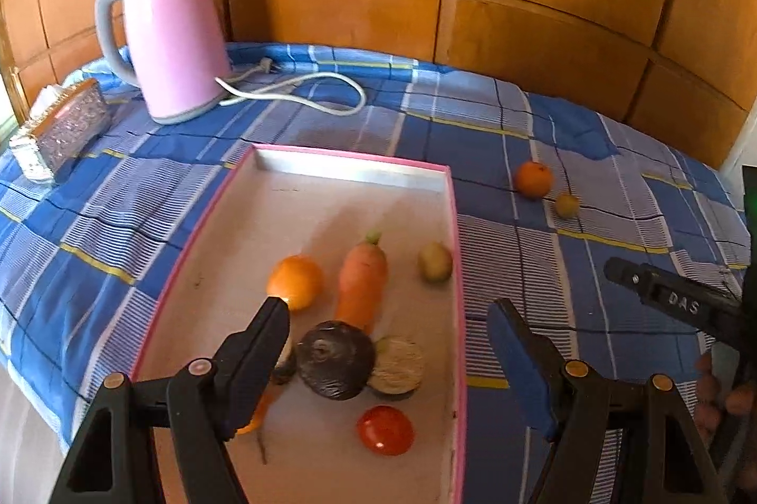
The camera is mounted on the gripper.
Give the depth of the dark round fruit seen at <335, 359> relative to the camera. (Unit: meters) Close to 0.15 m.
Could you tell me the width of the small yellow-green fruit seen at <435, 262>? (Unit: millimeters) About 25 mm across.
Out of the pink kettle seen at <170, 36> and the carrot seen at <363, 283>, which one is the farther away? The pink kettle lies farther out.
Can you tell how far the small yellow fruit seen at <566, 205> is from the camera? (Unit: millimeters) The depth is 292 mm.
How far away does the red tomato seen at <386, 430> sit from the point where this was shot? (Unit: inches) The depth is 5 in.
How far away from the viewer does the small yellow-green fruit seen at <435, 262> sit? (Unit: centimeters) It's roughly 22 cm from the lens.
